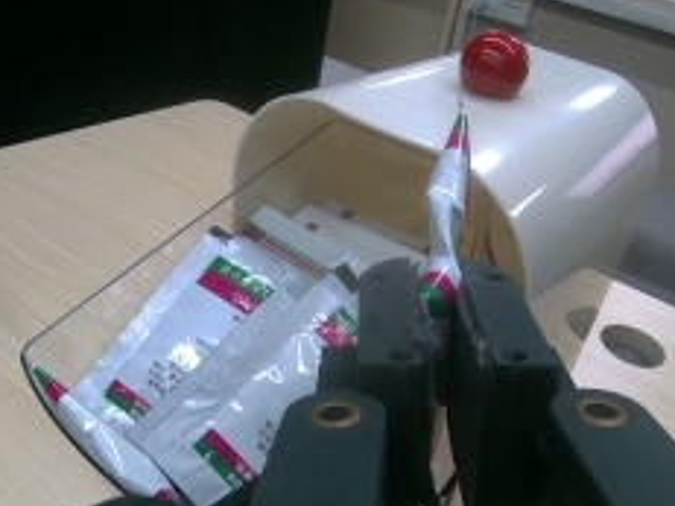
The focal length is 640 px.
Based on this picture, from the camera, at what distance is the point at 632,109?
27.4 cm

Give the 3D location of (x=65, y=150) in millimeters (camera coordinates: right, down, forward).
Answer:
(-250, -94, 602)

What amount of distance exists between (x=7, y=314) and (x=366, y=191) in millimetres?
264

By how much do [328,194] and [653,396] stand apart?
0.28 metres

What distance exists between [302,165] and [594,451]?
0.22 m

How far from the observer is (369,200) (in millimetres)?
290

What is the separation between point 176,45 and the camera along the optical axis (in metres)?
1.22

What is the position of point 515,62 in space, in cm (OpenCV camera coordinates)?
(6.7, -7.1, 23.6)

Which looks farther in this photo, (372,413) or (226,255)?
(226,255)

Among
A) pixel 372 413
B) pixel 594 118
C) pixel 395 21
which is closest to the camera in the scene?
pixel 372 413

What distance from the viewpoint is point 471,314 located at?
9.0cm

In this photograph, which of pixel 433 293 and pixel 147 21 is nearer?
pixel 433 293

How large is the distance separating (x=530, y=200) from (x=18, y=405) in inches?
11.81

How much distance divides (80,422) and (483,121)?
0.508 ft

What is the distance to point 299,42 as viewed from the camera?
4.694 ft

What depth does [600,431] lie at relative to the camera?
0.216 feet

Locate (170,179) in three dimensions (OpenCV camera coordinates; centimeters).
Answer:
(-14.9, -6.6, 58.3)

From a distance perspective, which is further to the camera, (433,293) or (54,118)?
(54,118)

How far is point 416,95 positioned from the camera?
0.766 ft

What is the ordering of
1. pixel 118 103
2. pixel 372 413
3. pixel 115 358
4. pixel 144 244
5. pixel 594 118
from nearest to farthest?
pixel 372 413 → pixel 115 358 → pixel 594 118 → pixel 144 244 → pixel 118 103

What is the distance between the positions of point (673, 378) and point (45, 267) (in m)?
0.45

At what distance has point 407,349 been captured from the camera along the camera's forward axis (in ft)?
0.27

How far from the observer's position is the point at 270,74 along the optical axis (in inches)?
56.77
